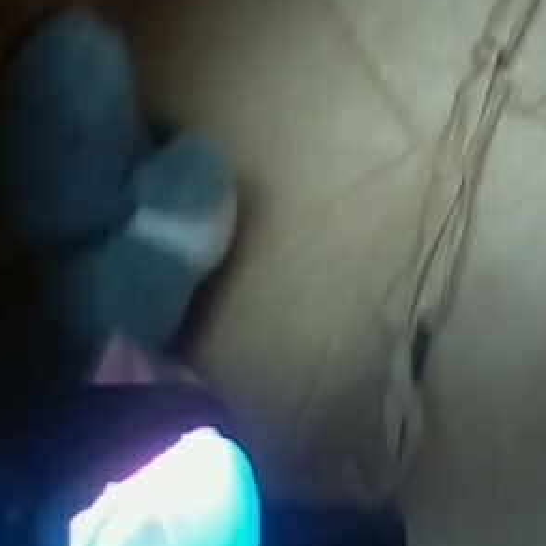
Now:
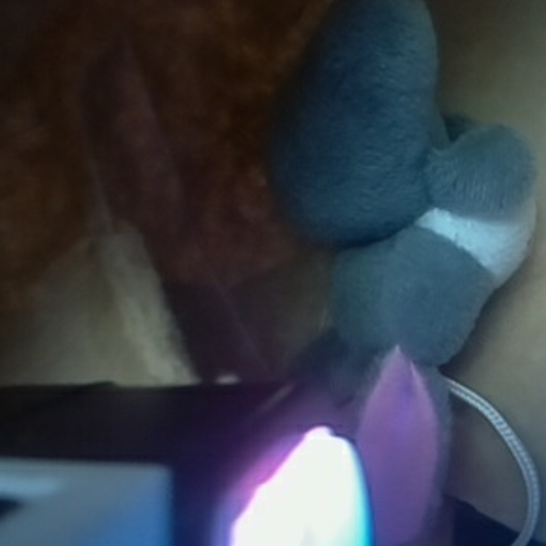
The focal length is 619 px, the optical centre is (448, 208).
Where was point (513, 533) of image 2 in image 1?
hidden
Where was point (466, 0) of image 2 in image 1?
[171, 10]
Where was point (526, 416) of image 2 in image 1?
[234, 383]
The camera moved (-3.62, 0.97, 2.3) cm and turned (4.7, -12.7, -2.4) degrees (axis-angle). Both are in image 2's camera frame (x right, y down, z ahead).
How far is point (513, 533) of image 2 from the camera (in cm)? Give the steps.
In image 1: hidden, so can't triangulate
Depth by eye ≈ 12.3 cm
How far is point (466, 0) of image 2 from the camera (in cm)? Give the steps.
In image 1: (171, 10)
Lens distortion: too large to triangulate
Depth by eye ≈ 14.3 cm
